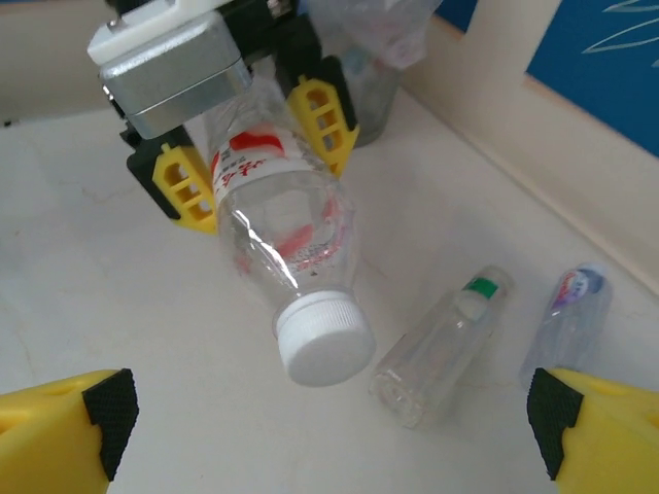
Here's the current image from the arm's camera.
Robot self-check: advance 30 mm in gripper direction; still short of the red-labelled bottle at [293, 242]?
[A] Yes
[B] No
[A] Yes
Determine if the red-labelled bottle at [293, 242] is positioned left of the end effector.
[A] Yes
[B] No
[A] Yes
